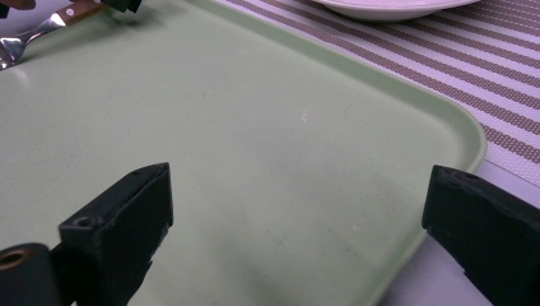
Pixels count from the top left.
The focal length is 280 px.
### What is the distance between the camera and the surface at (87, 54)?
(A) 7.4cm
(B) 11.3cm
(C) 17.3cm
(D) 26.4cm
(D)

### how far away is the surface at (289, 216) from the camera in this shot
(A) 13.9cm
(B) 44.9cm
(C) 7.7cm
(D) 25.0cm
(A)

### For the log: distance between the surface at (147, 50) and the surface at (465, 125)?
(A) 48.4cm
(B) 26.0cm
(B)

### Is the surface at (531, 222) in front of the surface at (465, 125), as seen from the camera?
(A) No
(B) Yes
(B)

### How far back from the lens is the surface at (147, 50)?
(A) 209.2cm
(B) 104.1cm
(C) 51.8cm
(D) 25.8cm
(D)

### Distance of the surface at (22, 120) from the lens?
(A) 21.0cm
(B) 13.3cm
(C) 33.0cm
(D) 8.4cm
(A)

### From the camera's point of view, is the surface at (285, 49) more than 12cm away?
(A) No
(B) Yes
(B)

